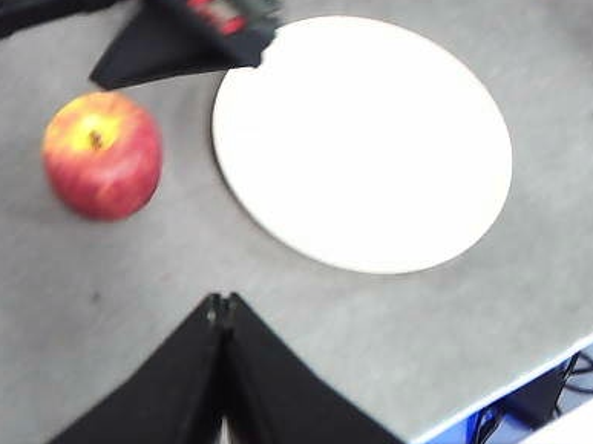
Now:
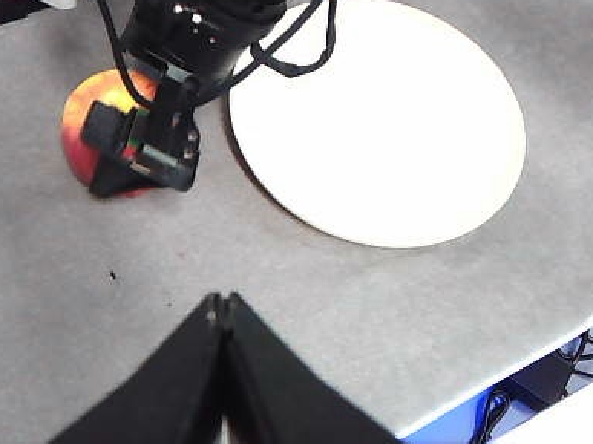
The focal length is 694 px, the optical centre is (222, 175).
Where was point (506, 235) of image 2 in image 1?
[492, 258]
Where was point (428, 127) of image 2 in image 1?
[414, 149]
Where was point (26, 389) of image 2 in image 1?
[6, 416]
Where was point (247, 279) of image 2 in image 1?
hidden
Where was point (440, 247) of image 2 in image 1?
[426, 272]
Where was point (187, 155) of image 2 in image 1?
moved
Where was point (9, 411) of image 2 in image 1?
out of view
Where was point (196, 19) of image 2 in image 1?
moved
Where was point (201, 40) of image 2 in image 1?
moved
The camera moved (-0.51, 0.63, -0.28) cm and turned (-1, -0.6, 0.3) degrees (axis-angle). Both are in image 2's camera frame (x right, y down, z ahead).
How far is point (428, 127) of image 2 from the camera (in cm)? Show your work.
Match in image 1: (414, 149)
Lens distortion: small
With the camera's turn undone = (414, 149) rotated by (1, 0.6, -0.3) degrees = (422, 136)
Disparity in y = 136 - 127 = 9 px, too small to triangulate
Estimated depth ≈ 50.0 cm
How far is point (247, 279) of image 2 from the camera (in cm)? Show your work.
Match in image 1: hidden, so can't triangulate
Estimated depth ≈ 43.8 cm
